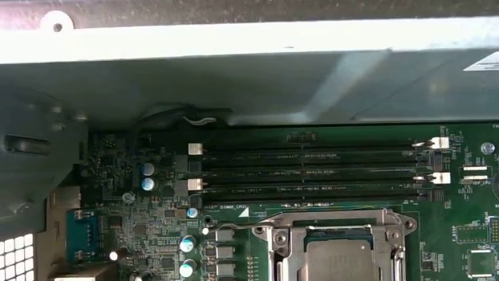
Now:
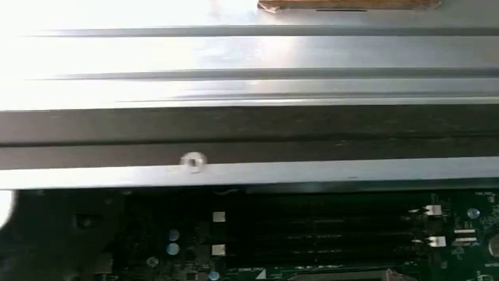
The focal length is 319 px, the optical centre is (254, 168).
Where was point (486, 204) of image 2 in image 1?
out of view
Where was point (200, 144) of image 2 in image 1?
[66, 1]
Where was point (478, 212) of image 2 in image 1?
[493, 147]
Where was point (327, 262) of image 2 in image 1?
[317, 200]
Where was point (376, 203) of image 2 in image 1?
[375, 136]
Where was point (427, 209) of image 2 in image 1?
[433, 142]
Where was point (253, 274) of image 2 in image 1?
[236, 212]
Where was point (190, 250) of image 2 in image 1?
[168, 186]
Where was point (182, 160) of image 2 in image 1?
[42, 25]
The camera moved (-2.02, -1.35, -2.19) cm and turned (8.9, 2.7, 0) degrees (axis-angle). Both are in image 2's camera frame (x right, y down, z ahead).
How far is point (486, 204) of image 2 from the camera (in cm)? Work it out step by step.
In image 1: out of view, so can't triangulate
Depth ≈ 23.0 cm
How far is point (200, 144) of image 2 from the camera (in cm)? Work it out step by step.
In image 1: (66, 1)
Lens distortion: small
Corrected for the turn = (66, 1) rotated by (-8.9, -2.7, 0) degrees = (58, 56)
Shift in x = 58 - 200 = -142 px
Pixels from centre = 58 - 254 = -196 px
Depth = (focal length · move right - pixels from centre · move ahead) / shift = (319 · (-2.02) - (-196) · (-2.19)) / (-142) = (-644.38 - 429.24) / (-142) = -1073.62 / (-142) = 7.6 cm
